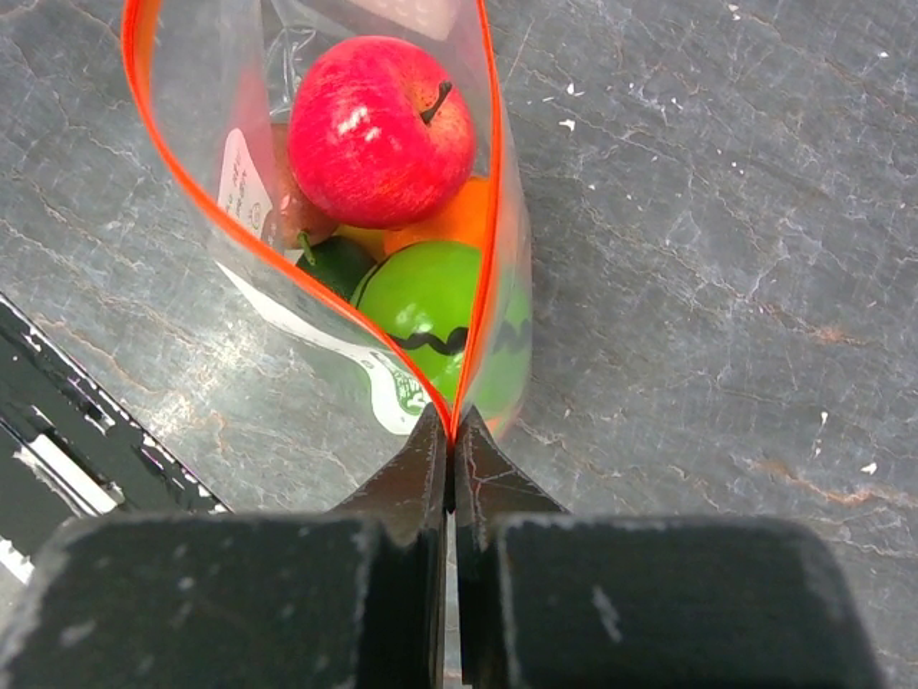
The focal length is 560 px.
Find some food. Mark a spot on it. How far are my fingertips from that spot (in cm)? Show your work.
Where the fingertips would meet: at (451, 409), depth ≈ 14.9 cm
Food: at (380, 147), depth ≈ 21.5 cm
Ahead = object depth − fingertip depth = 21.5 − 14.9 = 6.6 cm
Right of the fingertips ≈ -2.8 cm
Down from the fingertips ≈ -9.3 cm
Distance = √(ahead² + right² + down²) = √(6.6² + (-2.8)² + (-9.3)²) = 11.7 cm
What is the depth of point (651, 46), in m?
0.39
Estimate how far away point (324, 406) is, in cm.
37.7
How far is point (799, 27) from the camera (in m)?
0.39
